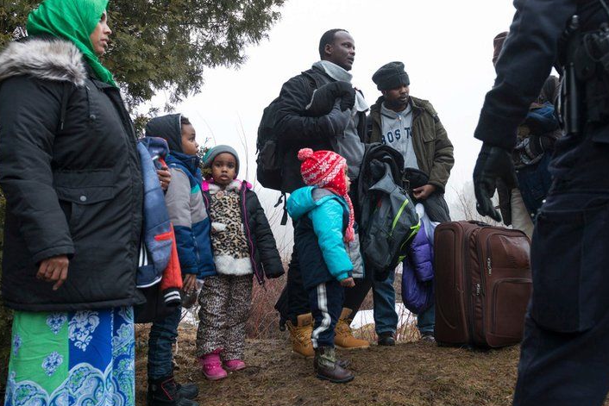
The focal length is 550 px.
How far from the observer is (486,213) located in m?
1.88

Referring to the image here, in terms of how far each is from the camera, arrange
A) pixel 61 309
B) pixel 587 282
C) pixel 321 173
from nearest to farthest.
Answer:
pixel 587 282 → pixel 61 309 → pixel 321 173

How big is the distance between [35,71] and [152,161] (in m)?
0.66

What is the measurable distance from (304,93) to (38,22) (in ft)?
5.94

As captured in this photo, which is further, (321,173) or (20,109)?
(321,173)

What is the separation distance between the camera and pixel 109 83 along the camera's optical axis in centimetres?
240

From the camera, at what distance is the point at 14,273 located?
203 cm

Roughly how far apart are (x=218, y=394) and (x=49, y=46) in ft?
6.77

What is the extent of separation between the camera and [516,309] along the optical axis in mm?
3639

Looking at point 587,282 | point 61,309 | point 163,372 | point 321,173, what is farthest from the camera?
point 321,173

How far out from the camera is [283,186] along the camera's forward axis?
12.4ft

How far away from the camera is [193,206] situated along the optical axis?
3.26 metres

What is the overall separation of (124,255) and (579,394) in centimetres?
164

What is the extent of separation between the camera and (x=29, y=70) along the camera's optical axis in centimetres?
208

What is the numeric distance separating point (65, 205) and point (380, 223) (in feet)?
6.75

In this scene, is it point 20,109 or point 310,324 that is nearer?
point 20,109

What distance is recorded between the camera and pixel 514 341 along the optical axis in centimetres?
367

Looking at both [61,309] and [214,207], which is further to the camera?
[214,207]

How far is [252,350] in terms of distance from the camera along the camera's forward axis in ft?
14.3

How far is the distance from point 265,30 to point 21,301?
506 centimetres

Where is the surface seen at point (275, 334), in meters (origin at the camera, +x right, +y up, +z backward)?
(-0.33, -1.50, -6.26)

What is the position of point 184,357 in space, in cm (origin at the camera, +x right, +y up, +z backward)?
(-96, -123, -436)

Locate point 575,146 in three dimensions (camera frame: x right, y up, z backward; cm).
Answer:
(73, 15, -150)
